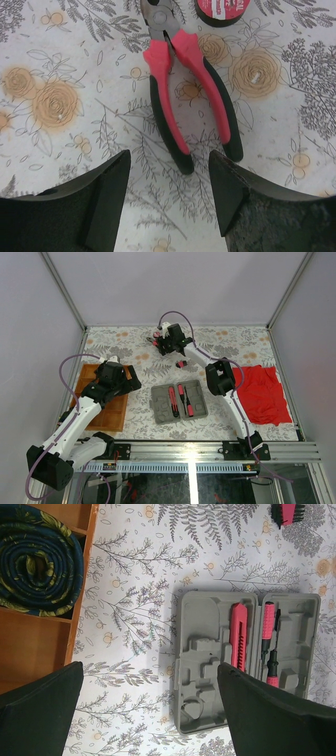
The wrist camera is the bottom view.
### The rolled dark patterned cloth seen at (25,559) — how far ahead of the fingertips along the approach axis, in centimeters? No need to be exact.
11

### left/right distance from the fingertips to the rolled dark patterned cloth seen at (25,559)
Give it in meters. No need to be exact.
left: 0.12

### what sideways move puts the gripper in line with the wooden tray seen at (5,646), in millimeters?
left: 158

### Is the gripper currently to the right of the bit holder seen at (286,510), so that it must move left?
no

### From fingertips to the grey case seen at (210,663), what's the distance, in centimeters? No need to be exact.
19

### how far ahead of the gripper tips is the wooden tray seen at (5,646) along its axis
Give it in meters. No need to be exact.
0.07

